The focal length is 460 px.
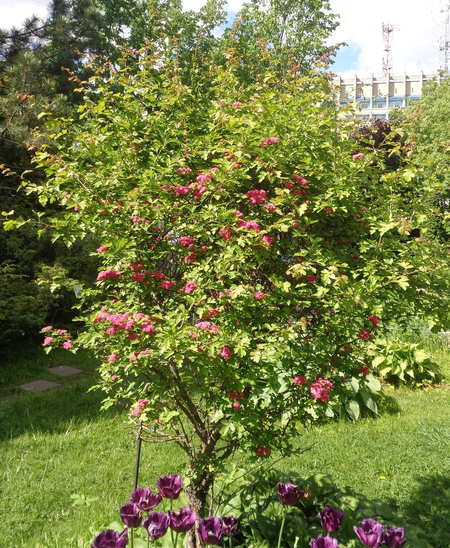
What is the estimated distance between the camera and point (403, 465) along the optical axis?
3.88 metres

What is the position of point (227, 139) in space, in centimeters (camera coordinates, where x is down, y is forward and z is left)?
(-73, 251, -1)

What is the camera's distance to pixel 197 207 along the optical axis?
2.48 metres

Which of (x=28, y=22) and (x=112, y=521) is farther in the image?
(x=28, y=22)

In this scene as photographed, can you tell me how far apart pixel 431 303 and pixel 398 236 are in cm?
43

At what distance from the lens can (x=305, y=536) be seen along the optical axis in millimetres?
2434

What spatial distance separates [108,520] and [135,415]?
1.26m

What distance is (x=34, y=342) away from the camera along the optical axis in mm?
7808

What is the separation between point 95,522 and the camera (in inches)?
115

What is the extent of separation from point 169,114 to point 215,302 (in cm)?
131

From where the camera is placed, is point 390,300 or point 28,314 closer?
point 390,300

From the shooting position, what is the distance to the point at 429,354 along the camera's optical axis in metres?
6.03

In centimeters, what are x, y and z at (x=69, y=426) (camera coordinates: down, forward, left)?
(155, 472, 157)

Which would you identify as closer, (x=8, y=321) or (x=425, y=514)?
(x=425, y=514)

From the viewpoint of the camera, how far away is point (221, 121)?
2.45 m

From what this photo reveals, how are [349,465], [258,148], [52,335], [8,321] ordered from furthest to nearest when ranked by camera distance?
[8,321] > [349,465] > [52,335] > [258,148]

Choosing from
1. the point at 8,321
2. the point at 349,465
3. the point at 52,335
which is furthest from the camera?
the point at 8,321

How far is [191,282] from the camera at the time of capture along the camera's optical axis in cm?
218

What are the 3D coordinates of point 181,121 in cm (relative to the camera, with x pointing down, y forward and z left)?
(-88, 270, 25)

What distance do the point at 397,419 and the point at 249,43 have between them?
15578mm

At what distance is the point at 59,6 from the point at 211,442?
8.00 m

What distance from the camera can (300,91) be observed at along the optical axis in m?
3.01

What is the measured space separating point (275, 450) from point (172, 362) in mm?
803
